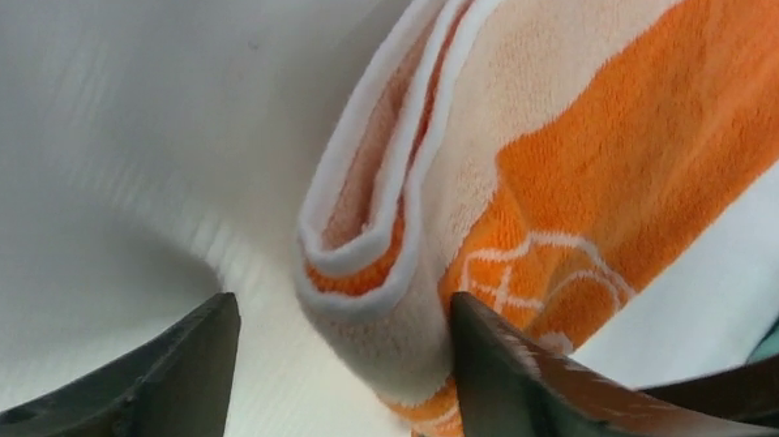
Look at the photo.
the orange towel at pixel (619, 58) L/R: Right
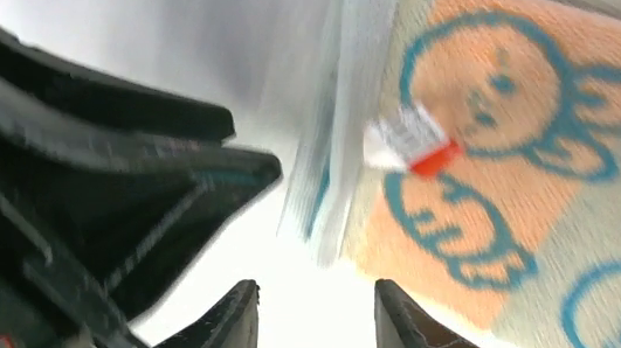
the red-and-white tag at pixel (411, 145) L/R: Right
